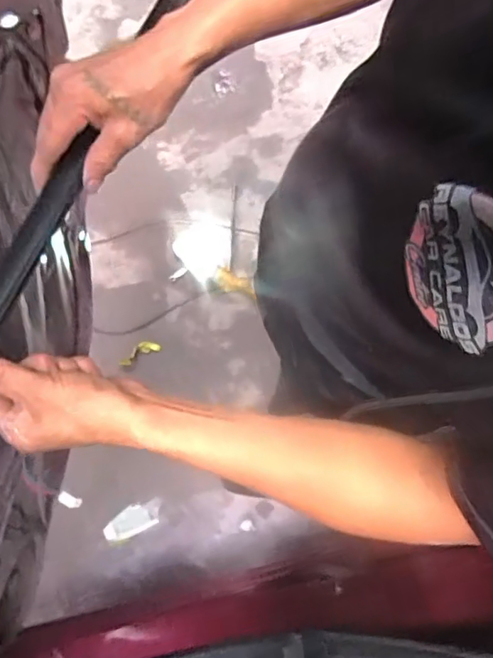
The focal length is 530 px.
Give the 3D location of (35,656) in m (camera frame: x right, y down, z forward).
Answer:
(-0.397, 0.618, 0.978)

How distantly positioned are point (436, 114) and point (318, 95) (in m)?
1.468

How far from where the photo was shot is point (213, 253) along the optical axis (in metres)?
1.508

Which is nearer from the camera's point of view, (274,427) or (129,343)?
(274,427)

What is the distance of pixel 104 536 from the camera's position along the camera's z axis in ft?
4.364

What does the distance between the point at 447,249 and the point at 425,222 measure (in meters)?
0.019

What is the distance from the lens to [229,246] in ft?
4.982

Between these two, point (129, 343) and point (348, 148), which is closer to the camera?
point (348, 148)

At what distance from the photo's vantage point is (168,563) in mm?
1303

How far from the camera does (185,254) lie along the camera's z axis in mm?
1512

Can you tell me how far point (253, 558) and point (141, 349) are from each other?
61.7 cm

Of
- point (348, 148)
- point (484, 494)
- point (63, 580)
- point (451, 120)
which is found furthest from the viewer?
point (63, 580)

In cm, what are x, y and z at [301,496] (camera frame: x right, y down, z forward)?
(4.2, 12.8, 39.6)

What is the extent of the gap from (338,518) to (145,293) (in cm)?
116.3

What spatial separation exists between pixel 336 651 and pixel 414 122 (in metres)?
0.805

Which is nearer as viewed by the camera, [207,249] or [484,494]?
[484,494]

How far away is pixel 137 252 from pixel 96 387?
1.168 metres

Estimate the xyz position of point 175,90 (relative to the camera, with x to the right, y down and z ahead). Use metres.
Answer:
(-0.056, -0.191, 0.433)

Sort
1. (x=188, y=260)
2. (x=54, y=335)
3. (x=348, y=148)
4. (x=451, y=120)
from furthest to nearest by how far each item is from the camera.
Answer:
(x=188, y=260)
(x=54, y=335)
(x=348, y=148)
(x=451, y=120)

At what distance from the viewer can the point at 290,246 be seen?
0.454m

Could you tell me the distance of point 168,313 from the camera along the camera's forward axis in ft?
4.768

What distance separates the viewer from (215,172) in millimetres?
1543

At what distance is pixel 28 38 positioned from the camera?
578 millimetres
